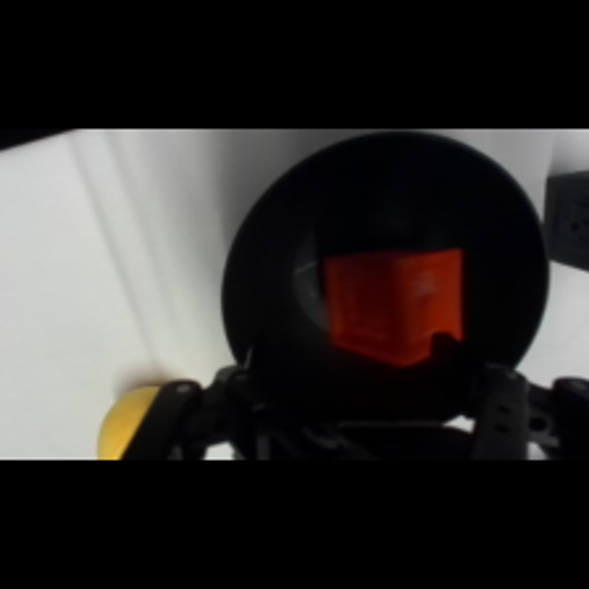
**Distance of point (203, 159) relative to the black bowl at (264, 264) (centimetres)?**
8.0 cm

**How far away does the black bowl at (264, 264) sit from the point where this was shot (centimetres)?**
20.5 cm

**camera to point (287, 298) distance pls
Answer in centimetres.**
23.1 cm

